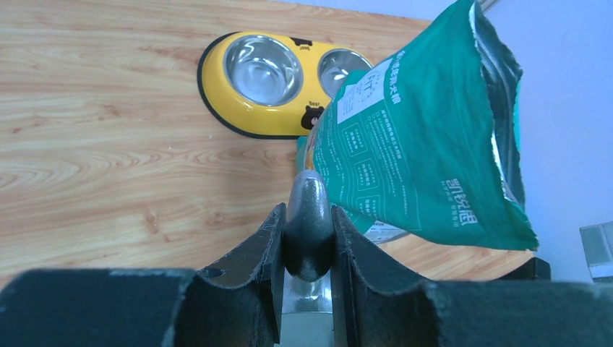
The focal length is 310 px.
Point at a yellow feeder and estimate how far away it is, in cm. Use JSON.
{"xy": [271, 76], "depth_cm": 57.4}
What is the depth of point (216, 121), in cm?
52.4
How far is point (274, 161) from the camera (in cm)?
54.4
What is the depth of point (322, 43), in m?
0.60
